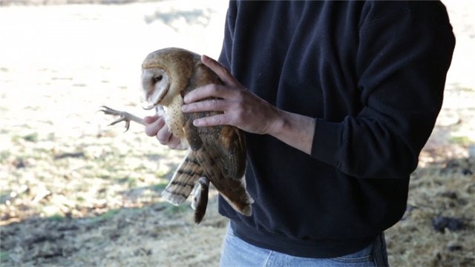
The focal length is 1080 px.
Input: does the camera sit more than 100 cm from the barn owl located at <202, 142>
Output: yes
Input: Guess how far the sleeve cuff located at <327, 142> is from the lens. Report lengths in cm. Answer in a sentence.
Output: Seen from the camera, the sleeve cuff located at <327, 142> lies at a depth of 203.8 cm.
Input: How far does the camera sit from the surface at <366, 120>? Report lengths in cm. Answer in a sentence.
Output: Relative to the camera, the surface at <366, 120> sits at a depth of 203.9 cm.
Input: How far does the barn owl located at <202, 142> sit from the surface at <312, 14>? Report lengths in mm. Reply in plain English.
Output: Straight-line distance, the surface at <312, 14> to the barn owl located at <202, 142>: 341 mm.
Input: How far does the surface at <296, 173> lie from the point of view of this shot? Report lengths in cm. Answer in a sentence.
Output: Relative to the camera, the surface at <296, 173> sits at a depth of 221.2 cm.
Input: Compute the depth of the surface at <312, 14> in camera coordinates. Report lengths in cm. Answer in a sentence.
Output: The depth of the surface at <312, 14> is 213.8 cm.
